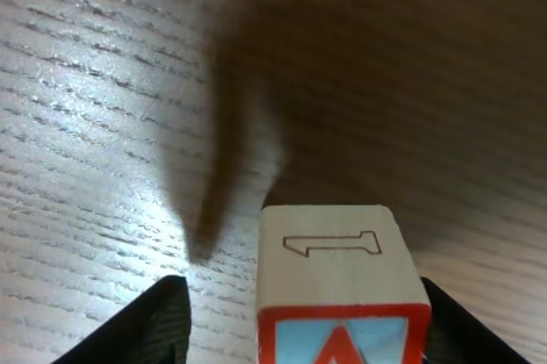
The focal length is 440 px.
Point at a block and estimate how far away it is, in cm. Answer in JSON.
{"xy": [341, 299], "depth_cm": 7.4}
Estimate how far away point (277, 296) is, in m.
0.075
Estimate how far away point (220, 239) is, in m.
0.102
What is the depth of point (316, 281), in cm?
7.8
